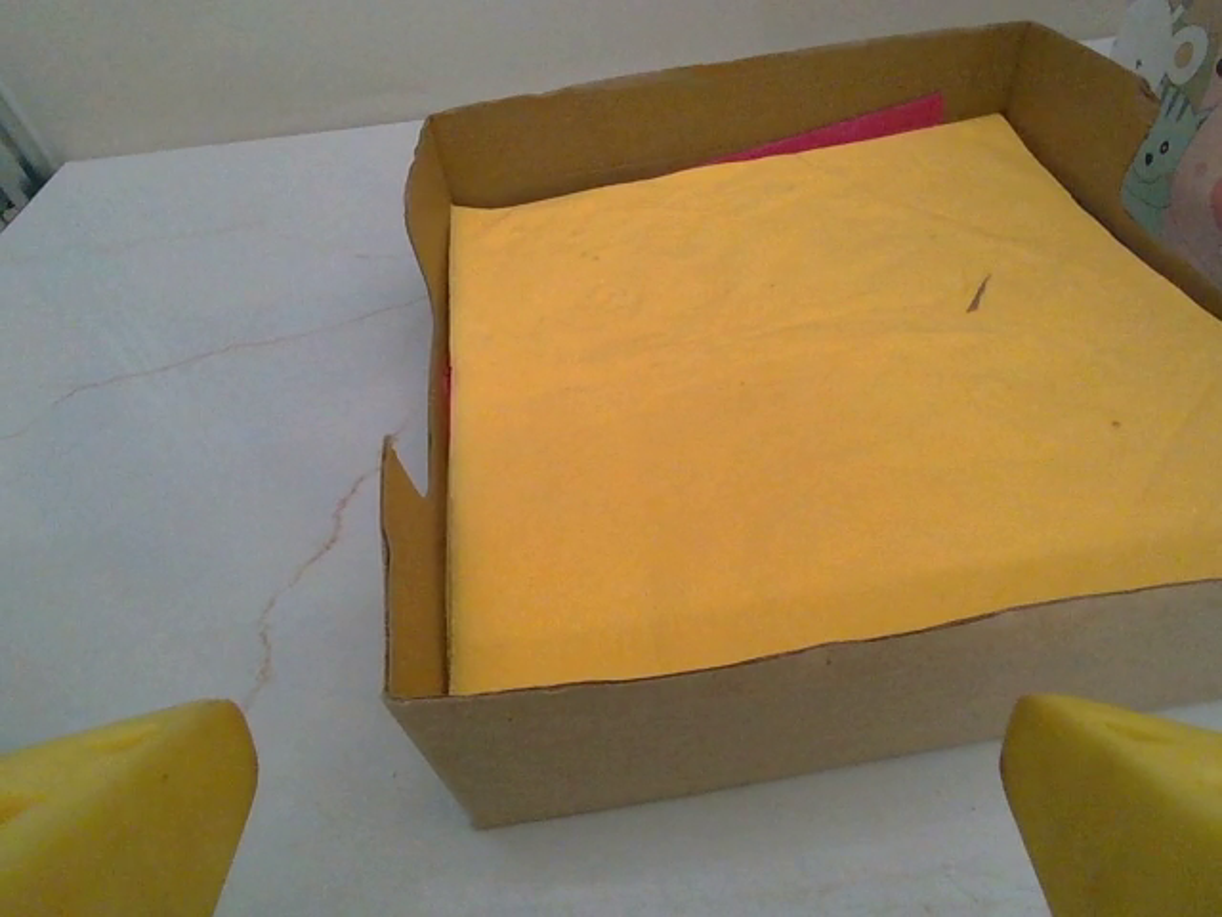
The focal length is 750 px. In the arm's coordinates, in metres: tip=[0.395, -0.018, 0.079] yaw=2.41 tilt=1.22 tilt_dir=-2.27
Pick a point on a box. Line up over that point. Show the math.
Box: at (541, 753)
Where the gripper would land: (650, 883)
Error right in the image: about -0.016 m
Error up in the image: about 0.010 m
Image right, in the arm's axes = (cos(yaw), sin(yaw)) = (cos(2.41), sin(2.41)) = (-0.744, 0.668)
Image up, in the arm's axes = (-sin(yaw), cos(yaw)) = (-0.668, -0.744)
Move = error right * image right + error up * image up = -0.016 * (-0.744, 0.668) + 0.010 * (-0.668, -0.744) = (0.005, -0.018) m
Target = tip + move = (0.395, -0.018) + (0.005, -0.018) = (0.400, -0.036) m
Length of the move = sqrt(0.005^2 + (-0.018)^2) = 0.019 m
Lined up to begin with (within 0.02 m)? 0.019 < 0.02, so yes
